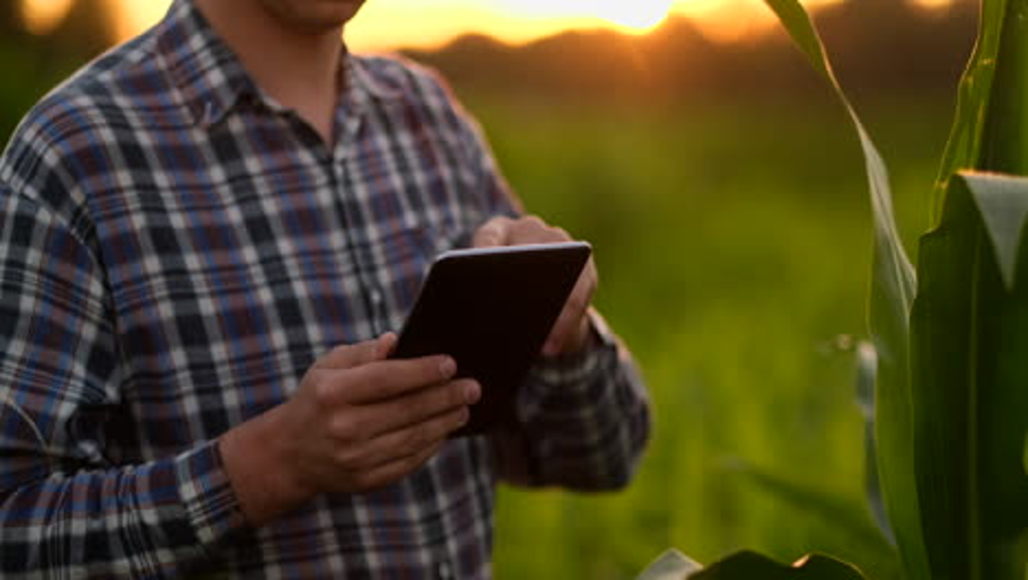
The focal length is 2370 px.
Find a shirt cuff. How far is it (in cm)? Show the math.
Location: (207, 495)
Edge pixels: (194, 449), (220, 541)
Apparent size = sqrt((220 - 194)^2 + (541 - 449)^2) = 96 px
Real size ≈ 7.6 cm
Distance = focal length * real size / apparent size = 2370 * 7.6 / 96 = 187.6 cm
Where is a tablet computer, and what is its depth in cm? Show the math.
Location: (493, 317)
Edge pixels: (453, 436), (563, 242)
Apparent size = sqrt((563 - 453)^2 + (436 - 242)^2) = 223 px
Real size ≈ 17.2 cm
Distance = focal length * real size / apparent size = 2370 * 17.2 / 223 = 182.8 cm
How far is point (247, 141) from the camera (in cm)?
209.7
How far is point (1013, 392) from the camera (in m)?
1.61
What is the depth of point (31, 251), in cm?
189.4
